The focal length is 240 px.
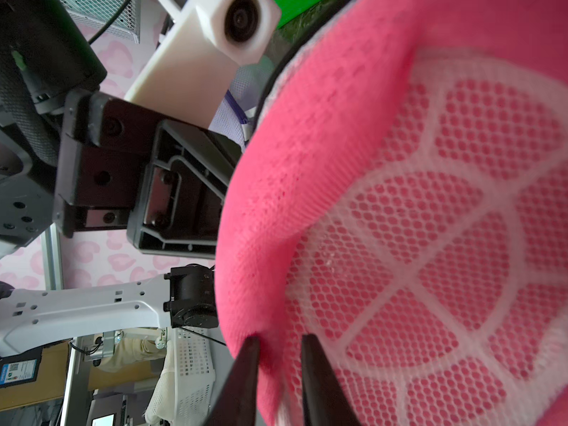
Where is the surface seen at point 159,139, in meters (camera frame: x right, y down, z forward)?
(-0.056, -0.031, 0.106)

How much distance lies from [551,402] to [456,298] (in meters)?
0.050

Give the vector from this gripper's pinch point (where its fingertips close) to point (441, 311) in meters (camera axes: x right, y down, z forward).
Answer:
(0.070, -0.011, 0.009)

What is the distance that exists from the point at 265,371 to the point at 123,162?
10.3 centimetres

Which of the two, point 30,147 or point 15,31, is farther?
point 30,147

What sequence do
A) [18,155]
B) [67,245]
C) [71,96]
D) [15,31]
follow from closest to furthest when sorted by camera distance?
[71,96], [15,31], [18,155], [67,245]

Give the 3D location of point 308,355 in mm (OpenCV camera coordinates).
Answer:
(8, 45, 81)

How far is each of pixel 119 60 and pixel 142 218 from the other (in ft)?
1.832

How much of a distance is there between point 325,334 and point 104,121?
0.123 m

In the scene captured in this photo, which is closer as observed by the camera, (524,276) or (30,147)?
(524,276)

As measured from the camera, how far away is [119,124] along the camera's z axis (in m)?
0.100

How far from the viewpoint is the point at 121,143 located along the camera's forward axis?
10.1 cm

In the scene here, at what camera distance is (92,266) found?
0.610 meters

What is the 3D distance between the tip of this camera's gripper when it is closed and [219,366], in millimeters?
668

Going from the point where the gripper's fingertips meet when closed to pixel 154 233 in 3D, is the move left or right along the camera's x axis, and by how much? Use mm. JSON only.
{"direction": "left", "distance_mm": 59}

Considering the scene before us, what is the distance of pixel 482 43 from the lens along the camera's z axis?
6.4 centimetres

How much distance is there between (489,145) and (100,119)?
14.0 cm

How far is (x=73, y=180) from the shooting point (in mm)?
97

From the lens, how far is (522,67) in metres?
0.067

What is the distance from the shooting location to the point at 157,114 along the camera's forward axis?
0.351 ft

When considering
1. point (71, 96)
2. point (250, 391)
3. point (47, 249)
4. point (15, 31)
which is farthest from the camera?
point (47, 249)

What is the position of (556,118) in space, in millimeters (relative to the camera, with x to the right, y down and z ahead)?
(79, -26, 71)

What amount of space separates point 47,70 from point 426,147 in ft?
0.619

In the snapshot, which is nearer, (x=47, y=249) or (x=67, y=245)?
(x=47, y=249)

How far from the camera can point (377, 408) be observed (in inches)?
4.13

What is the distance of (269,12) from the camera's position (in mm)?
112

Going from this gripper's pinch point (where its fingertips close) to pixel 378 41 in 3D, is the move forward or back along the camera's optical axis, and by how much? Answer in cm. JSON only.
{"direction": "back", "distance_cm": 3.7}
